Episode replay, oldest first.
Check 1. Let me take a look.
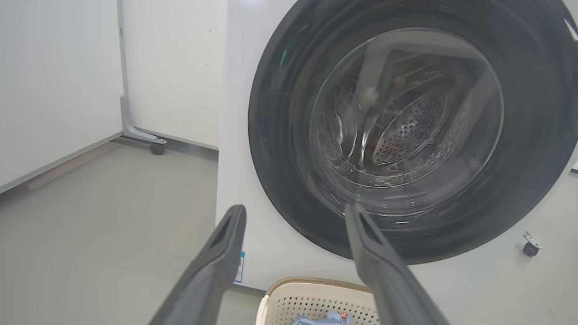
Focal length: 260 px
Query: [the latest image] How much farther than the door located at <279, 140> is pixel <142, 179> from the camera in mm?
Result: 444 mm.
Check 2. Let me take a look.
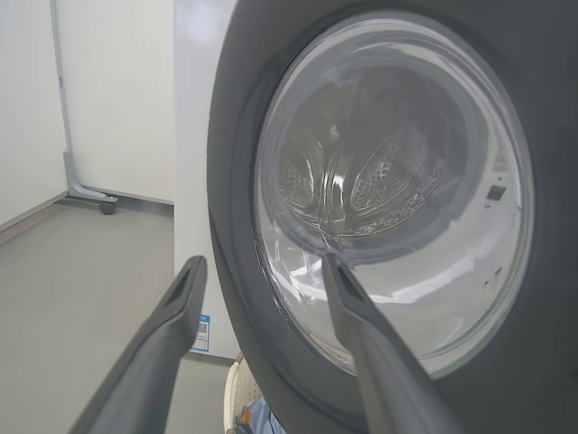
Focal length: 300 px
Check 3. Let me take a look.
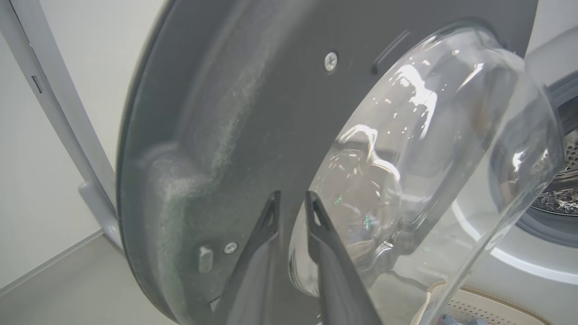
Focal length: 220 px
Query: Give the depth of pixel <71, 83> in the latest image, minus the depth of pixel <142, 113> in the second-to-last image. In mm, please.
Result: -431 mm.
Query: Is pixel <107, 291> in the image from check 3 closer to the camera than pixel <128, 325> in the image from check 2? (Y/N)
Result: Y.
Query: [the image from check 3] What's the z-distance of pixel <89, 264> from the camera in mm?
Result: 464 mm.
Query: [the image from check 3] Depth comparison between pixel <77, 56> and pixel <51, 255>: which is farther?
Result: Pixel <51, 255>.
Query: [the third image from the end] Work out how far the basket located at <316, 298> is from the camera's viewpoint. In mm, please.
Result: 410 mm.
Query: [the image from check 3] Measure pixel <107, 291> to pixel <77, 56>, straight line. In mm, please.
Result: 451 mm.
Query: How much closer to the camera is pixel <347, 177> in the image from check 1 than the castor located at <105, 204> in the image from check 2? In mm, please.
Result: 470 mm.
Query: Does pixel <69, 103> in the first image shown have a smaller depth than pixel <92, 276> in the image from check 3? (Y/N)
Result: N.
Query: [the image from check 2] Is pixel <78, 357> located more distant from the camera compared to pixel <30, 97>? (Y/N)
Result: N.
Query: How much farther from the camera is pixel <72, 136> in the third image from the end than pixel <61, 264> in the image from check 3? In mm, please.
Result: 272 mm.
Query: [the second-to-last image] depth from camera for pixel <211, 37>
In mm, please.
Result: 299 mm.
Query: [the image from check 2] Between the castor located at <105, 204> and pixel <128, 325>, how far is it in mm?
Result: 473 mm.
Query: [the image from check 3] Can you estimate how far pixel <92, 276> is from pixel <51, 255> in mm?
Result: 111 mm.
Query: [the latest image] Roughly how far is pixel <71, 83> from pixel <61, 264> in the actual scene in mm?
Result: 397 mm.
